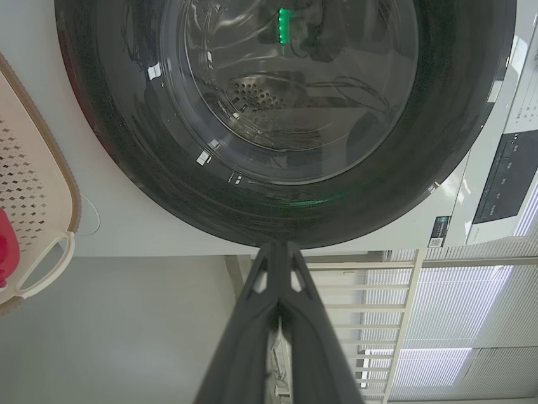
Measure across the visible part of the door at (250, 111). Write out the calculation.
Actual size ~ 47.7 cm
Endpoints: (82, 111), (488, 111)
Apparent size = 488 - 82 = 406 px
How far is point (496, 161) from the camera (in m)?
0.440
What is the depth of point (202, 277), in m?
1.348
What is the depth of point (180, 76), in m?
0.404
